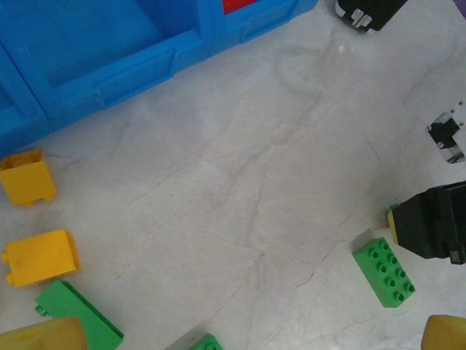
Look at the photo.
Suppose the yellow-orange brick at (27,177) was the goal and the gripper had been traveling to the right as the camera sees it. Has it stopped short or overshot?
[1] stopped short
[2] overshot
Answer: 2
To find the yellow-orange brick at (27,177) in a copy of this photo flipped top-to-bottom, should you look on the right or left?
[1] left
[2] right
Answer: 1
